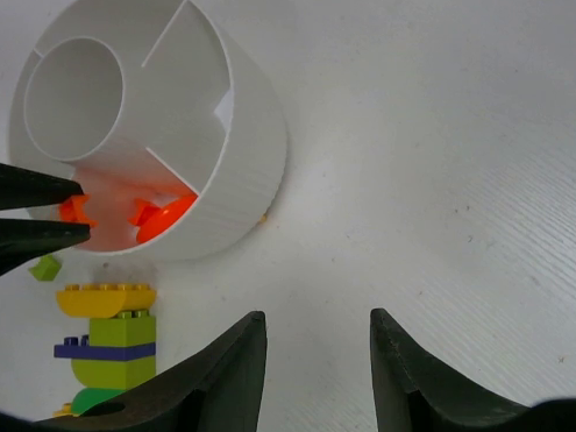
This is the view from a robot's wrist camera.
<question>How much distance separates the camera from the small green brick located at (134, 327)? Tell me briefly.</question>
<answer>Estimated at 318 millimetres.</answer>
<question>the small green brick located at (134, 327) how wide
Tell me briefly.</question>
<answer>About 23 millimetres.</answer>
